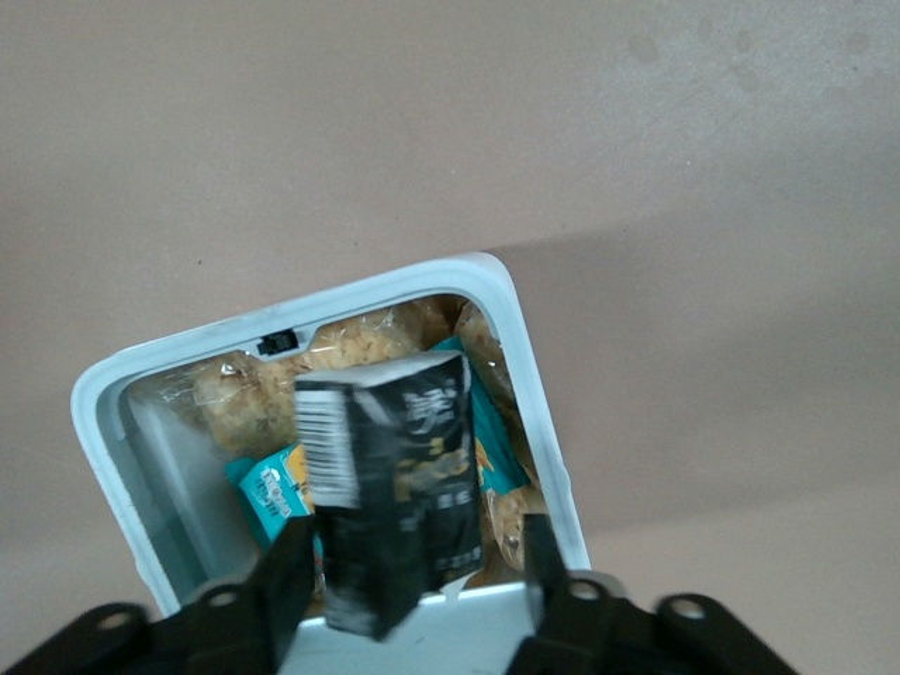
The bin @ (101, 422): lateral and vertical shift needed to align the TCP (centimetres)?
10.2 to the left / 3.2 up
You're looking through the wrist camera. How would you move to aim straight at the black glossy snack packet @ (391, 492) (centimetres)?
0.6 to the left / 2.2 up
find the forward offset of the bin @ (101, 422) from the fingertips along the gripper's axis
(Unit: centimetres) Just the number.
1.5
